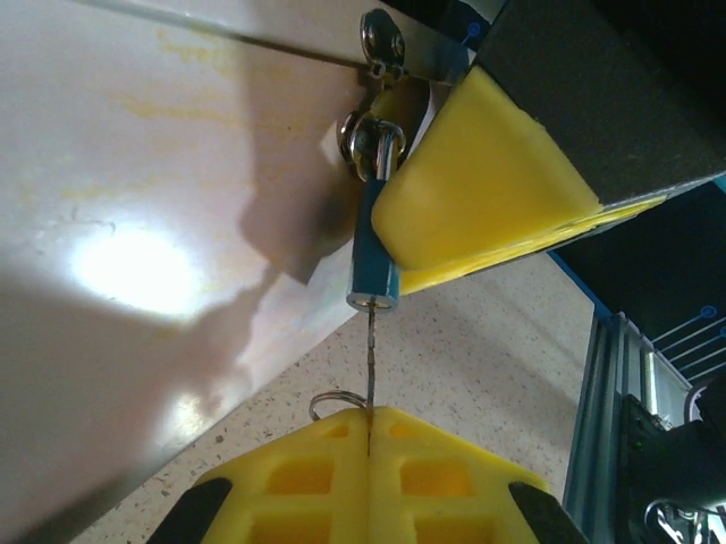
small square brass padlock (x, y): no small square brass padlock in view
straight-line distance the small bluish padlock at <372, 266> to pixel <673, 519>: 42 cm
